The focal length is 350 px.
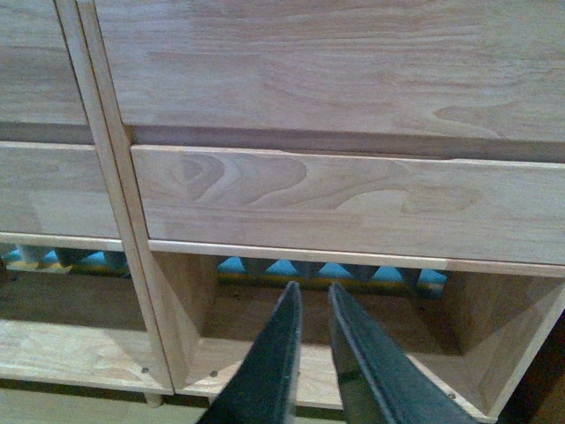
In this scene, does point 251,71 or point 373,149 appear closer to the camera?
point 251,71

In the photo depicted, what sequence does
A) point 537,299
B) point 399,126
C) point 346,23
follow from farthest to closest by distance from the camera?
point 537,299 > point 399,126 > point 346,23

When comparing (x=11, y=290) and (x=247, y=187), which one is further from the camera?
(x=11, y=290)

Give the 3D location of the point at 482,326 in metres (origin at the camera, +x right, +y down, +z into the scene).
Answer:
(0.380, 0.211, 0.663)

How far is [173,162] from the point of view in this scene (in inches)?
16.09

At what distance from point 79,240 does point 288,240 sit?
11.36 inches

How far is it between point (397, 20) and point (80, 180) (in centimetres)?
39.5

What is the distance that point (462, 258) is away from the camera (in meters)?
0.447

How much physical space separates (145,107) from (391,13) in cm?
26.0

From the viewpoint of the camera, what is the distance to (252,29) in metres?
0.324

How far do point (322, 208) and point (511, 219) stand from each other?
0.223 m

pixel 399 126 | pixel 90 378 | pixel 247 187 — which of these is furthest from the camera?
pixel 90 378

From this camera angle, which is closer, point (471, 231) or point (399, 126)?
point (399, 126)

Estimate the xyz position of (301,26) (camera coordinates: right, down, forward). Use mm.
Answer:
(17, -173, 319)

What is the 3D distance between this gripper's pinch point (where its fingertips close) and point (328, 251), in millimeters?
363

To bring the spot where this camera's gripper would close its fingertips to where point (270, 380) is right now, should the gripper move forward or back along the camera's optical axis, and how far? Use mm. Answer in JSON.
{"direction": "back", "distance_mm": 37}

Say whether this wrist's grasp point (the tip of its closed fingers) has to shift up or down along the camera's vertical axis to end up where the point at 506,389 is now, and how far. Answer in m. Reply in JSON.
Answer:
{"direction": "down", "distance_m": 0.272}

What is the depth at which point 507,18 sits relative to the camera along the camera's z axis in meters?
0.303

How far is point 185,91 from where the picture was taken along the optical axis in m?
0.361

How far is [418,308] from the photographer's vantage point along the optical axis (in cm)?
84.6

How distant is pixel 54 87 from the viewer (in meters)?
0.370

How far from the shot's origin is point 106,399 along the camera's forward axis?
749mm

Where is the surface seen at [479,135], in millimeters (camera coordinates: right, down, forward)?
(204, -83, 362)

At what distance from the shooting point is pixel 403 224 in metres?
0.428

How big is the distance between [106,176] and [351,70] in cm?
30.5

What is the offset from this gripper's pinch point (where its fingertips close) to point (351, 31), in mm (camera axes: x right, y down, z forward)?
(55, -190, 218)

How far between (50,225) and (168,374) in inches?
13.20
